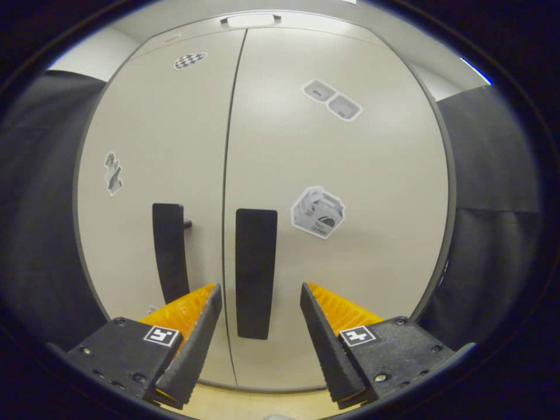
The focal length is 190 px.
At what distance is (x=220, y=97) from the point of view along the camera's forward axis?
0.159 metres

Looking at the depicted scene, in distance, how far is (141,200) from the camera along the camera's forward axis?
16.5 cm

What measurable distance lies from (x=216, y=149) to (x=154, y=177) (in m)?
0.076

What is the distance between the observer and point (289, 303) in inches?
6.81

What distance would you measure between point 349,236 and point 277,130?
0.430 feet

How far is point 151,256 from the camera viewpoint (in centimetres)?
17.0

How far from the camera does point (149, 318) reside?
70 mm

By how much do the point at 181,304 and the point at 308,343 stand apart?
0.178 metres

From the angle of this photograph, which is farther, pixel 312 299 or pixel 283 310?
pixel 283 310

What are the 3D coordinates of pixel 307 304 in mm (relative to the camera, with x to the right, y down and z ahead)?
(21, 77, 119)

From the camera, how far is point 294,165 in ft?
0.536

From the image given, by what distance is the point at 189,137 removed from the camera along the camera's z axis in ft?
0.527

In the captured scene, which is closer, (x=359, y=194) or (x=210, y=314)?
(x=210, y=314)

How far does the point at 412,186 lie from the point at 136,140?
32.2 cm

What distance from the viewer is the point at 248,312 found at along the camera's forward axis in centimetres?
14.6

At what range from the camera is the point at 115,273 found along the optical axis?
17.1 centimetres

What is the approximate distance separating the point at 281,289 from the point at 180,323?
0.114 meters

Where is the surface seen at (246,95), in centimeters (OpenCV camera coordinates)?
(-3.1, -13.6, 15.9)

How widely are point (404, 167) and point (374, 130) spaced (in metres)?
0.054

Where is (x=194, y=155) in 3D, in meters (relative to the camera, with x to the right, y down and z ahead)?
(-0.082, -0.061, 0.162)
